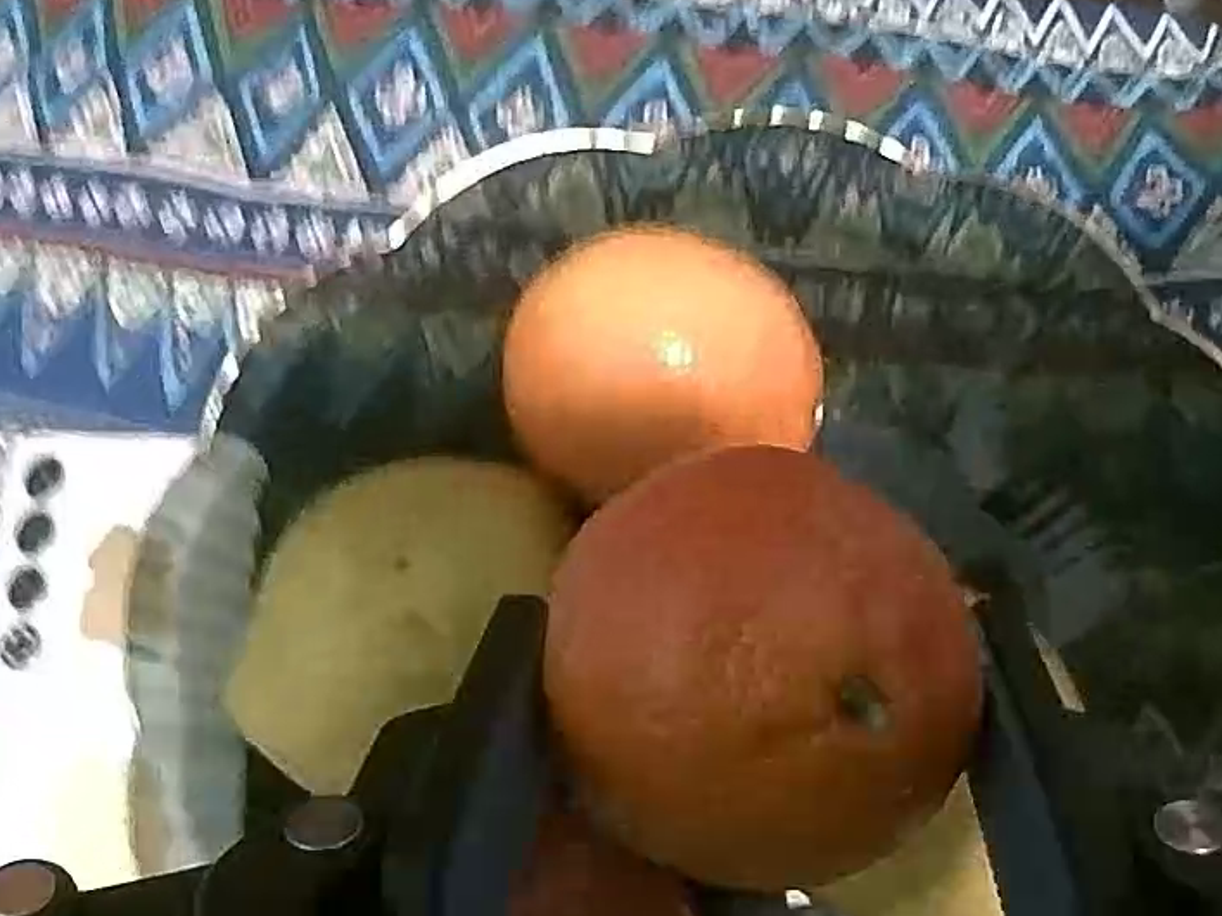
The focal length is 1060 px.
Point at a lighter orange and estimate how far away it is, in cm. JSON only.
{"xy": [664, 363], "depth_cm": 20.1}
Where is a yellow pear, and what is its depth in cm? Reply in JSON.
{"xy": [388, 585], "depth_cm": 17.6}
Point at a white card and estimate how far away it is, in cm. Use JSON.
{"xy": [59, 654], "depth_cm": 20.6}
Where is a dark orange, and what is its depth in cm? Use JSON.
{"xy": [763, 666], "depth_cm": 8.8}
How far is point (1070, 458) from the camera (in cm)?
23.5
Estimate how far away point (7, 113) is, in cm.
25.5
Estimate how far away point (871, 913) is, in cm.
15.9
